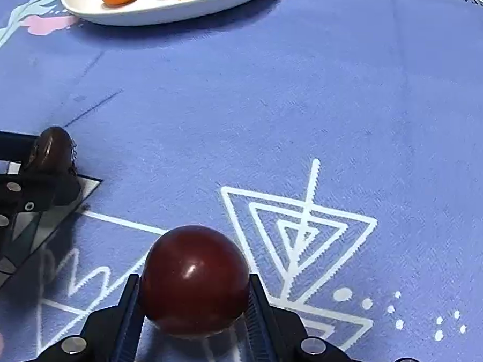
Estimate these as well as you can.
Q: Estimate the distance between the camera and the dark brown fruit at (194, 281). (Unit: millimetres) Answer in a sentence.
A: In camera coordinates, the dark brown fruit at (194, 281) has a depth of 98mm.
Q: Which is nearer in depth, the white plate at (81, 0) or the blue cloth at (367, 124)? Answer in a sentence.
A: In the comparison between the white plate at (81, 0) and the blue cloth at (367, 124), the closer to the camera is the blue cloth.
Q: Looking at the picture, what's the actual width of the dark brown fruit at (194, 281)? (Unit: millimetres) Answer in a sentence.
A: The dark brown fruit at (194, 281) measures 35mm across.
